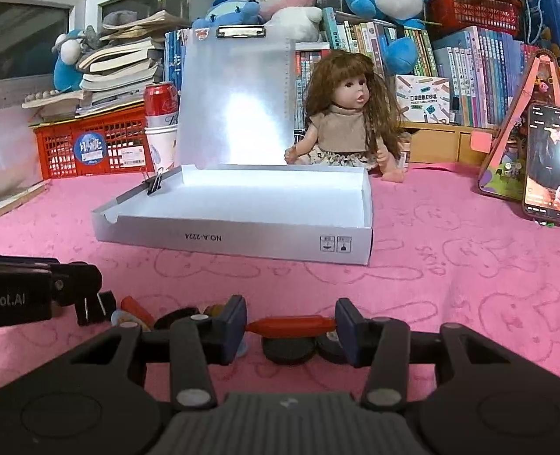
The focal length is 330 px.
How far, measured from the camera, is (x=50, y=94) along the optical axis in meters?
0.613

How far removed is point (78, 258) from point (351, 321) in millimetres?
310

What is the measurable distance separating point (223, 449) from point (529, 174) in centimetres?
48.1

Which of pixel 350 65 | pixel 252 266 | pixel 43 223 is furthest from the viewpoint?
pixel 350 65

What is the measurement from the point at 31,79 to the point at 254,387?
934 mm

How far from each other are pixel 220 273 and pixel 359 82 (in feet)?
1.371

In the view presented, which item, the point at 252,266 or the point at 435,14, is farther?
the point at 435,14

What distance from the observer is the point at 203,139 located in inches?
23.44

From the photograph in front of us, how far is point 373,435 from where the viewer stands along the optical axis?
0.149 feet

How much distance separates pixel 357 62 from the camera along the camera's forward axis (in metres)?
0.489

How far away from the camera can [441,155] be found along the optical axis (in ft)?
1.978

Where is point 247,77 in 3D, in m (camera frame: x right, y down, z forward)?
(-0.065, -0.294, 0.593)

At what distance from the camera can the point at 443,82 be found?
55.9 cm

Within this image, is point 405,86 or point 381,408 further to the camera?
point 405,86

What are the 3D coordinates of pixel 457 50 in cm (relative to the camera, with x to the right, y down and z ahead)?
(36.5, -36.8, 53.0)

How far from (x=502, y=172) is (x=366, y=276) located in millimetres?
345

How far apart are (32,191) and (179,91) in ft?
1.242

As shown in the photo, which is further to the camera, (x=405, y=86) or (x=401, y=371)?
(x=405, y=86)

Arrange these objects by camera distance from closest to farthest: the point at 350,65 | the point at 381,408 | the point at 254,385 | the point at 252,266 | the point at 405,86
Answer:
the point at 381,408 → the point at 254,385 → the point at 252,266 → the point at 350,65 → the point at 405,86

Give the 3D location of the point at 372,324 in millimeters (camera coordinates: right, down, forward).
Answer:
(29, 30, 96)

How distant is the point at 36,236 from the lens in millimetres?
358

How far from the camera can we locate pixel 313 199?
43.6 centimetres

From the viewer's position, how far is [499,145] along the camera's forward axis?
1.339ft
